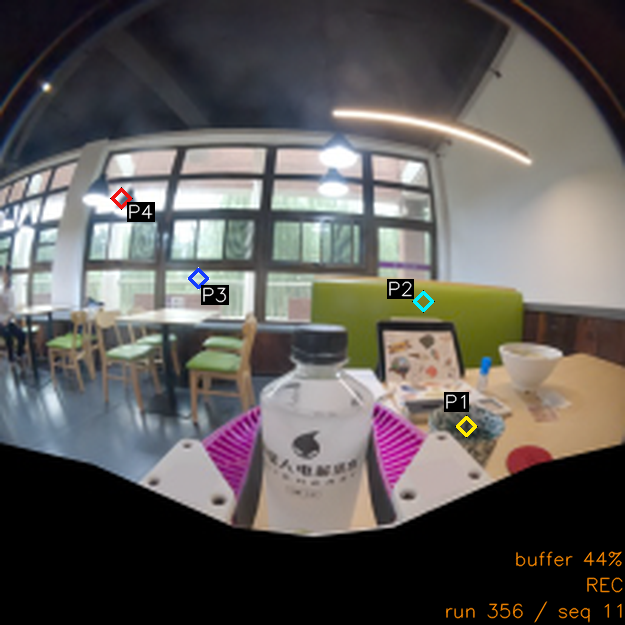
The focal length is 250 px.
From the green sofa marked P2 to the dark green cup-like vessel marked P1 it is one hundred six centimetres.
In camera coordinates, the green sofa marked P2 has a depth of one hundred nineteen centimetres.
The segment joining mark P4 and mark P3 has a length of one hundred thirty-seven centimetres.
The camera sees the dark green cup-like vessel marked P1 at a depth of twenty-three centimetres.
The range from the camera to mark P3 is two hundred seventy centimetres.
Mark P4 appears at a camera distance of one hundred seventy-five centimetres.
